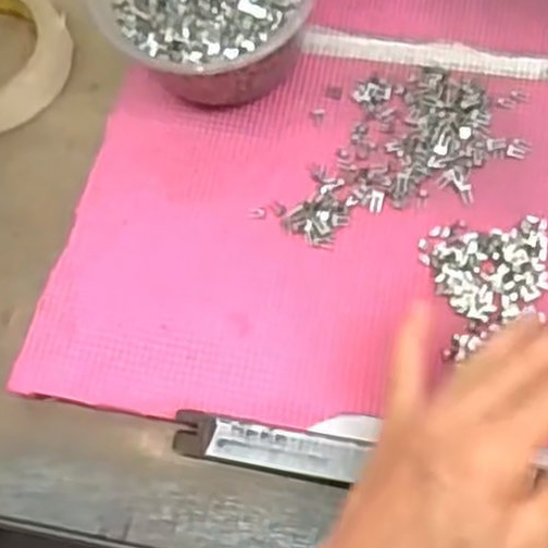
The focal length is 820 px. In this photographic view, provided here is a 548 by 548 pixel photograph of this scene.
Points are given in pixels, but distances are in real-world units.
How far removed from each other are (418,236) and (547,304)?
75mm

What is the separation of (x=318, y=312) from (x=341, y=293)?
1.6 cm

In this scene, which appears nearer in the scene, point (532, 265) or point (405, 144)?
point (532, 265)

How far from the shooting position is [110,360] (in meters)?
0.412

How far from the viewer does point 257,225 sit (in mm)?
434

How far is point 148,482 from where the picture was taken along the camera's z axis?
0.397 m

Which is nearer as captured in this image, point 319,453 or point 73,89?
point 319,453

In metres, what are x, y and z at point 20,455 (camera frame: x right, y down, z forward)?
(-0.120, 0.088, 0.413)

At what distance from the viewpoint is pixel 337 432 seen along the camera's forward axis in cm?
37.8

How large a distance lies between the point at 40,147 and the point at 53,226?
0.058 metres

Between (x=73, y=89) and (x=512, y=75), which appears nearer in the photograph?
(x=512, y=75)

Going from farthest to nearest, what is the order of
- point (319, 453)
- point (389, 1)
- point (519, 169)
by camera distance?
point (389, 1) > point (519, 169) > point (319, 453)

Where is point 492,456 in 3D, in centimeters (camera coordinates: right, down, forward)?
(8.0, 6.7, 29.0)

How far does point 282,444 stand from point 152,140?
0.189m

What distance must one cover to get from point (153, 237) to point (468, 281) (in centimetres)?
16.6

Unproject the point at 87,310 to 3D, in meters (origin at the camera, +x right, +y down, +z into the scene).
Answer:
(-0.091, 0.019, 0.426)

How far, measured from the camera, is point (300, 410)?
15.31 inches

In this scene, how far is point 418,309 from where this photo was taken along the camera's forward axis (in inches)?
14.18

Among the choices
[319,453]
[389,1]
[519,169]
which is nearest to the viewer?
[319,453]

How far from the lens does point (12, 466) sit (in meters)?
0.411

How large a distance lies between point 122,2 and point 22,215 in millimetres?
123

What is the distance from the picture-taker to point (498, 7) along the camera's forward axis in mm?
470

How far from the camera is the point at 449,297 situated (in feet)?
1.309
